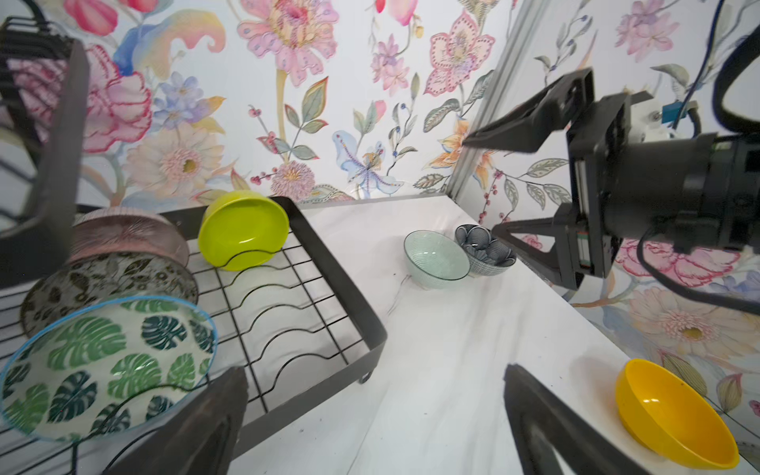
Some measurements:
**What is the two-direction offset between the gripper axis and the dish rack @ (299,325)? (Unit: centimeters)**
The in-plane displacement from the gripper axis to the dish rack @ (299,325) amounts to 9.1 centimetres to the left and 15.4 centimetres down.

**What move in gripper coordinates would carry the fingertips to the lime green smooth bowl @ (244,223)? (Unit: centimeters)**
The TCP reaches the lime green smooth bowl @ (244,223) after a tool-frame translation of 18.7 centimetres to the left, 7.6 centimetres down and 29.2 centimetres forward.

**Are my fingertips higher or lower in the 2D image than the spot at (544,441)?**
The fingertips are higher in the 2D image.

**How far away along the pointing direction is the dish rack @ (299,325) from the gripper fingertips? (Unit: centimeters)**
Along the gripper's pointing direction, the dish rack @ (299,325) lies ahead of the fingertips by 18.3 centimetres.

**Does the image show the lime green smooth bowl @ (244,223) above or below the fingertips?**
In the image, the lime green smooth bowl @ (244,223) is above the fingertips.

